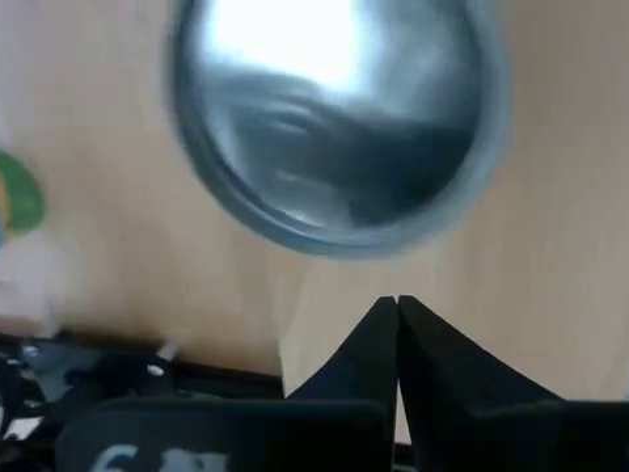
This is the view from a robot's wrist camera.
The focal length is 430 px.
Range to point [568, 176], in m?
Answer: 0.171 meters or so.
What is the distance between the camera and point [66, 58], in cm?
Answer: Its depth is about 25.4 centimeters.
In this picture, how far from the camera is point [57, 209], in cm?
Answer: The camera is 31.2 centimeters from point [57, 209].
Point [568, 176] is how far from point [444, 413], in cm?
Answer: Roughly 15.0 centimeters in a straight line.
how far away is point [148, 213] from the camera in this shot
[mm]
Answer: That's 293 millimeters.
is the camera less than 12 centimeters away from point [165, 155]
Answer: no
